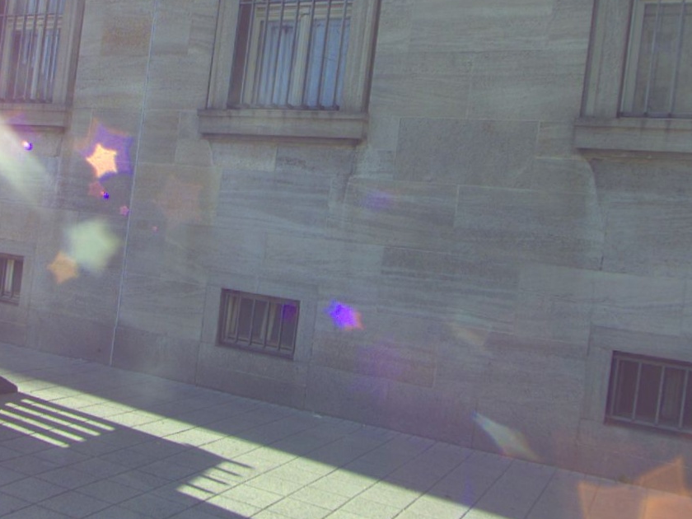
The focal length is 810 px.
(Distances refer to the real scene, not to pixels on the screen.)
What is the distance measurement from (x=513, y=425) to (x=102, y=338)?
4.04 metres

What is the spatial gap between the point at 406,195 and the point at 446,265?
67cm

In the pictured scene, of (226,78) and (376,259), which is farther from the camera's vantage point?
(226,78)

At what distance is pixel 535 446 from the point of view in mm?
6683

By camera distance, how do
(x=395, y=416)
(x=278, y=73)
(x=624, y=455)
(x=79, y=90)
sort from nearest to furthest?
(x=624, y=455), (x=395, y=416), (x=278, y=73), (x=79, y=90)

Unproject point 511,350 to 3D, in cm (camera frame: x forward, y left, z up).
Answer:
(682, -126, -69)

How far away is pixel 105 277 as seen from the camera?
817cm

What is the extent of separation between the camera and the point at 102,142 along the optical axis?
27.1 feet

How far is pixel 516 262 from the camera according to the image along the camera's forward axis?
680 centimetres

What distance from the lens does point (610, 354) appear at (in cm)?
659

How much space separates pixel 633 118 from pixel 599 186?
55cm

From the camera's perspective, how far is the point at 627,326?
6529 millimetres

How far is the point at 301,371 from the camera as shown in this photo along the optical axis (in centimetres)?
736

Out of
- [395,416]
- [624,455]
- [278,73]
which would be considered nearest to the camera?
[624,455]

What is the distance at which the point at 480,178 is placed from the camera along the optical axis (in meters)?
6.95

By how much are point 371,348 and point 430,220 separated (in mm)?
1160

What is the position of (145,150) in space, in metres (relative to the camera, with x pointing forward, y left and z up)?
(8.06, 2.03, 1.08)

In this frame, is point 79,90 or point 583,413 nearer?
point 583,413

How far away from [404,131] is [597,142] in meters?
1.51

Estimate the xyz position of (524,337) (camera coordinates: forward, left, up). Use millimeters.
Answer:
(6783, -1352, -588)

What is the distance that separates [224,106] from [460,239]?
254 centimetres

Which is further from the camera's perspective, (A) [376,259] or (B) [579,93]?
(A) [376,259]

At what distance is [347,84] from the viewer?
7328mm
